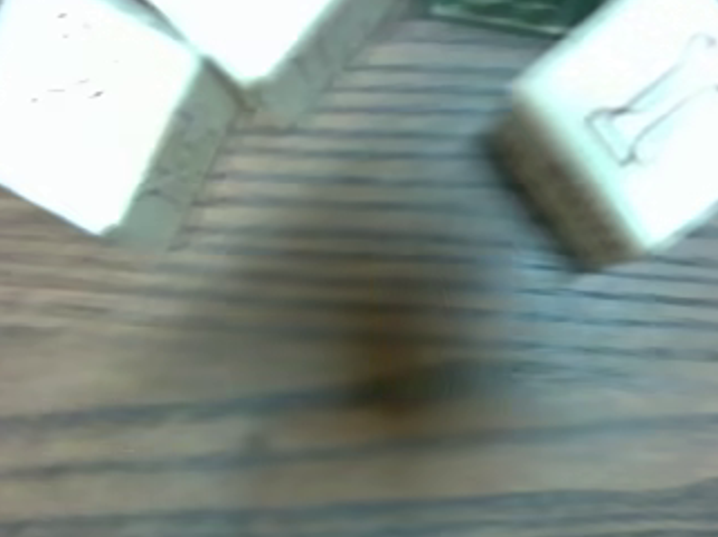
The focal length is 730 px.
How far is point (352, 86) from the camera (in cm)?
13.0
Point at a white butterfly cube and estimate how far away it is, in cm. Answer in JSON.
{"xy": [92, 112], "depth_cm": 10.4}
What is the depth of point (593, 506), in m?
0.132
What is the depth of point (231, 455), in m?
0.138
